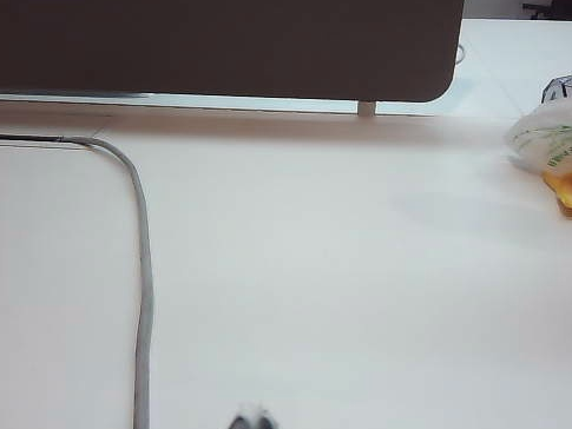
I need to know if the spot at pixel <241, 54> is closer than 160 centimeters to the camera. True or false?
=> true
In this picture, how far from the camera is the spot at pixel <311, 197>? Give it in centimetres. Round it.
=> around 50 centimeters
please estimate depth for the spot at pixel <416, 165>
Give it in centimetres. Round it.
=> around 56 centimeters
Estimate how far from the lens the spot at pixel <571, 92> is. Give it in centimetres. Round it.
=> around 56 centimeters
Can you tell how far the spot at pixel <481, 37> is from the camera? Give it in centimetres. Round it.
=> around 113 centimeters
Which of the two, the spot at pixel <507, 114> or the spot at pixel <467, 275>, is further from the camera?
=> the spot at pixel <507, 114>
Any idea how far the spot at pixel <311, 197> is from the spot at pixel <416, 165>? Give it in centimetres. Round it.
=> around 13 centimeters
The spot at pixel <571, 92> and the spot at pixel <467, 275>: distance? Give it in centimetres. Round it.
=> around 30 centimeters
